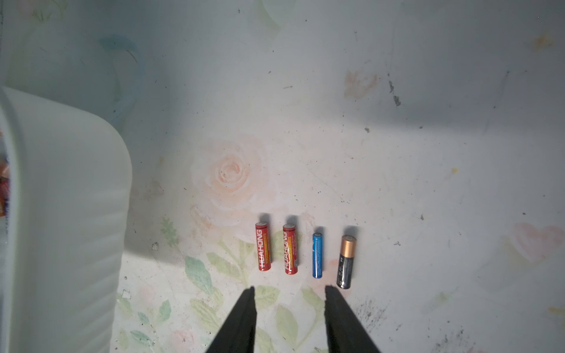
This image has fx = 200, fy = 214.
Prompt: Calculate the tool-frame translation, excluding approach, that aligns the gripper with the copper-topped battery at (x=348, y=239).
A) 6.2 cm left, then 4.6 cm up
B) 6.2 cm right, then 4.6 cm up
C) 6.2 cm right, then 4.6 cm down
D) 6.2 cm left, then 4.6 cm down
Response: C

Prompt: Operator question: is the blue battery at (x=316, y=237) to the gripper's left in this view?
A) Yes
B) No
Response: B

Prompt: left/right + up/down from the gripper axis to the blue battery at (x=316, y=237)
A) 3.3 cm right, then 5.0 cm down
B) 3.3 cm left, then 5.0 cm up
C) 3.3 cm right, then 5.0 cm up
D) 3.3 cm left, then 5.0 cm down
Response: A

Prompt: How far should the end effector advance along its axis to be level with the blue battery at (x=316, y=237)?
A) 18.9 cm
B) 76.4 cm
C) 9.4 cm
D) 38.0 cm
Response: C

